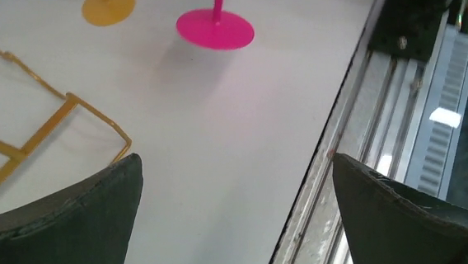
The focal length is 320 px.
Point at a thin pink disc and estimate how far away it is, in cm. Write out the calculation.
Position in the image: (232, 34)
Endpoints: (176, 23), (253, 35)
Span in the image = sqrt((253 - 176)**2 + (35 - 23)**2) = 78 px
Real span ~ 7.1 cm
Depth = focal length * real span / span in the image = 320 * 7.1 / 78 = 29.1 cm
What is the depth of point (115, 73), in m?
0.39
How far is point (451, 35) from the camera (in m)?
0.39
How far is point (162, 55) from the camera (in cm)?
40.1
